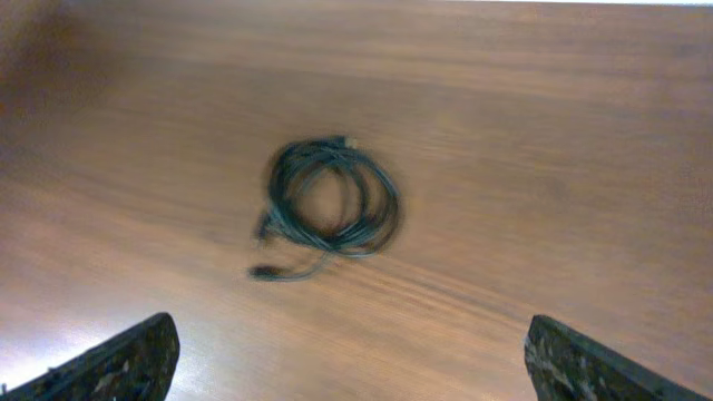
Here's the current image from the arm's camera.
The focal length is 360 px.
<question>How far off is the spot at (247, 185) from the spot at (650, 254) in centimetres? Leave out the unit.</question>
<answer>46.0</answer>
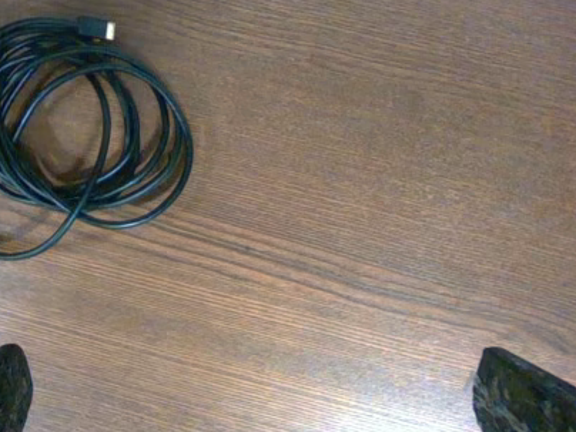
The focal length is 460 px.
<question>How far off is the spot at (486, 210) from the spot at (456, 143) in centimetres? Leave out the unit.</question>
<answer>5.5</answer>
